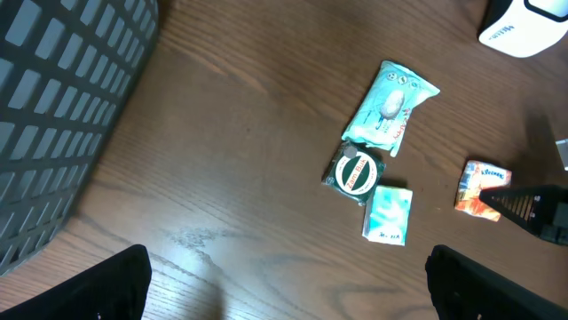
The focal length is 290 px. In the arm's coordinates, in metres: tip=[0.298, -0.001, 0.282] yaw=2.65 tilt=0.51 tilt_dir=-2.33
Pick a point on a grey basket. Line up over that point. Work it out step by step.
Grey basket: at (77, 44)
Spot straight below the gripper: (253, 193)
Gap right in the image ~ -0.138 m
Gap up in the image ~ 0.124 m
Image right, in the arm's axes = (cos(yaw), sin(yaw)) = (cos(2.65), sin(2.65)) = (-0.882, 0.472)
Image up, in the arm's axes = (-sin(yaw), cos(yaw)) = (-0.472, -0.882)
Move = gap right * image right + gap up * image up = -0.138 * (-0.882, 0.472) + 0.124 * (-0.472, -0.882) = (0.063, -0.175) m
Goal = tip + move = (0.298, -0.001) + (0.063, -0.175) = (0.361, -0.176) m
Length of the move = sqrt(0.063**2 + (-0.175)**2) = 0.186 m
Lined up before the move (within 0.02 m)? 0.186 >= 0.02, so no
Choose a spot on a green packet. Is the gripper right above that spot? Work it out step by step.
Green packet: at (353, 172)
Spot straight below the gripper: (253, 193)
Gap right in the image ~ 0.129 m
Gap up in the image ~ 0.028 m
Image right, in the arm's axes = (cos(yaw), sin(yaw)) = (cos(2.65), sin(2.65)) = (-0.882, 0.472)
Image up, in the arm's axes = (-sin(yaw), cos(yaw)) = (-0.472, -0.882)
Move = gap right * image right + gap up * image up = 0.129 * (-0.882, 0.472) + 0.028 * (-0.472, -0.882) = (-0.127, 0.036) m
Goal = tip + move = (0.298, -0.001) + (-0.127, 0.036) = (0.171, 0.035) m
Length of the move = sqrt((-0.127)**2 + 0.036**2) = 0.132 m
Lined up (within 0.02 m)? 0.132 >= 0.02, so no
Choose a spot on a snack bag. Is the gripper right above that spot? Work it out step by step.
Snack bag: at (484, 176)
Spot straight below the gripper: (253, 193)
Gap right in the image ~ 0.323 m
Gap up in the image ~ 0.024 m
Image right, in the arm's axes = (cos(yaw), sin(yaw)) = (cos(2.65), sin(2.65)) = (-0.882, 0.472)
Image up, in the arm's axes = (-sin(yaw), cos(yaw)) = (-0.472, -0.882)
Move = gap right * image right + gap up * image up = 0.323 * (-0.882, 0.472) + 0.024 * (-0.472, -0.882) = (-0.296, 0.131) m
Goal = tip + move = (0.298, -0.001) + (-0.296, 0.131) = (0.002, 0.130) m
Length of the move = sqrt((-0.296)**2 + 0.131**2) = 0.324 m
Lined up (within 0.02 m)? 0.324 >= 0.02, so no
